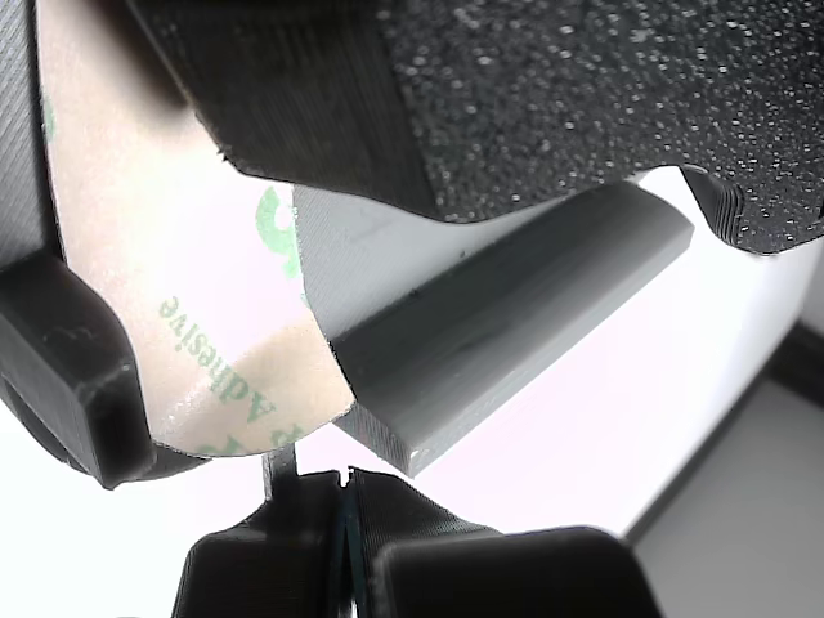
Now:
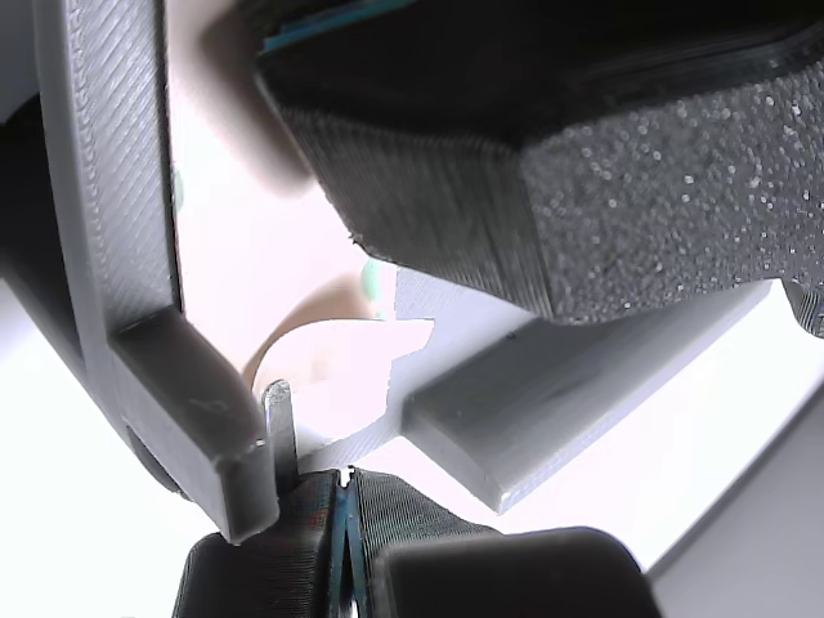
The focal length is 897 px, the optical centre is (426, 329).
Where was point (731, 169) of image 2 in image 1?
[613, 18]
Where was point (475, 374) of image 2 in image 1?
[376, 333]
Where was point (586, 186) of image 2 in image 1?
[452, 37]
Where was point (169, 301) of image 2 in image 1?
[41, 243]
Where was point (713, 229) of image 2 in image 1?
[601, 97]
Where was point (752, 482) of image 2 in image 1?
[690, 479]
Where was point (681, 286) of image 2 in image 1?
[574, 173]
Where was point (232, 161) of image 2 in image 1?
[99, 88]
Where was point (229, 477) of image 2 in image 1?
[94, 407]
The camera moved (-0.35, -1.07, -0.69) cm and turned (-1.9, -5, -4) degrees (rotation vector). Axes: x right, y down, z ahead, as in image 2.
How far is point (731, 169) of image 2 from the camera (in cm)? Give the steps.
In image 1: (613, 18)
Lens distortion: too large to triangulate
Estimated depth ≈ 6.4 cm
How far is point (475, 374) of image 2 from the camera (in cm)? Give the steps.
In image 1: (376, 333)
Lens distortion: small
Corrected for the turn = (376, 333) rotated by (1.9, 5, 4) degrees = (455, 302)
Shift in y = 302 − 374 = -72 px
Pixels from centre = 302 − 329 = -27 px
Depth = (focal length × move down − pixels from centre × move ahead) ÷ shift = (897 × (-1.07) − (-27) × (-0.69)) ÷ (-72) = (-959.79 − 18.63) ÷ (-72) = -978.42 ÷ (-72) = 13.6 cm
